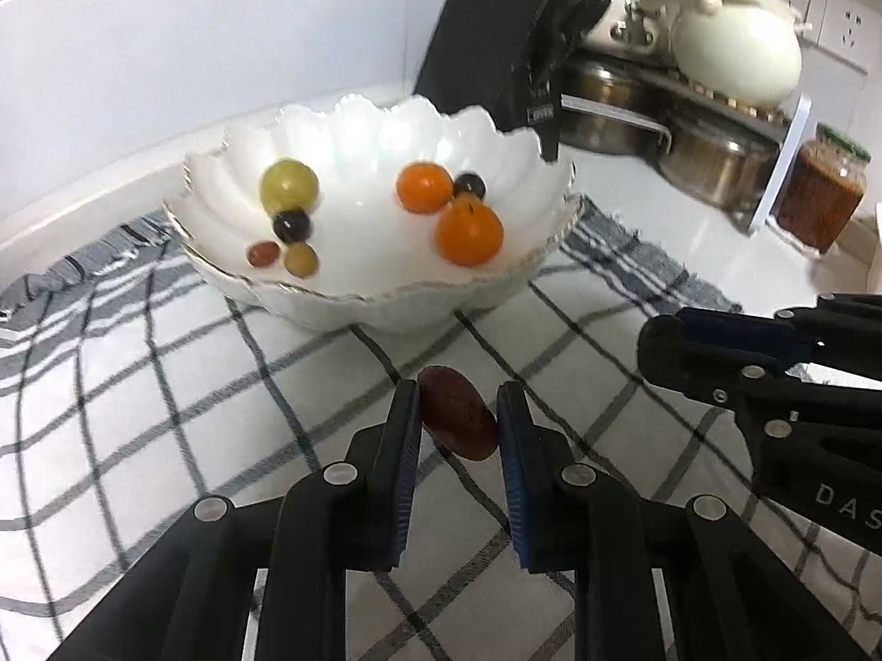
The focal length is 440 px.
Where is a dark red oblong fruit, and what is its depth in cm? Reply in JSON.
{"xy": [457, 416], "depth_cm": 11.6}
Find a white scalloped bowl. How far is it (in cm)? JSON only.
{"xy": [383, 273], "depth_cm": 29.2}
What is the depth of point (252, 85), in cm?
35.7
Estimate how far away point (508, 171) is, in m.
0.352
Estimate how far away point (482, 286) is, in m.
0.211
